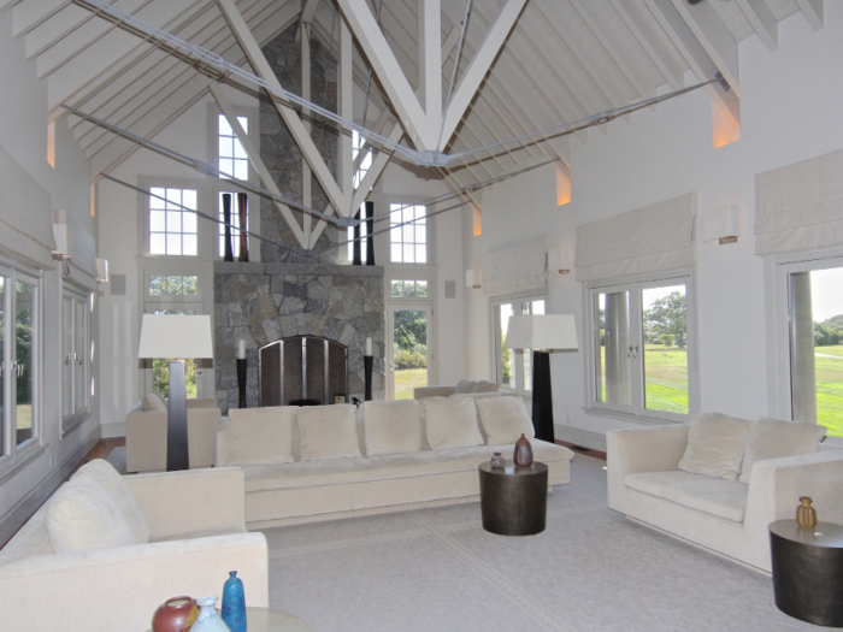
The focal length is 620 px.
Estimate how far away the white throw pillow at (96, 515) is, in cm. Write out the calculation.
Edges: (47, 532), (133, 532)
Real size ~ 31.9 cm
Size in pixels = 133 - 47 = 86 px
Depth = focal length * real size / size in pixels = 620 * 31.9 / 86 = 230.0 cm
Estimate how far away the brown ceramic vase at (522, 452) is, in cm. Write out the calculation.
Edges: (522, 433), (522, 467)
Real size ~ 23.8 cm
Size in pixels = 467 - 433 = 34 px
Depth = focal length * real size / size in pixels = 620 * 23.8 / 34 = 434.0 cm
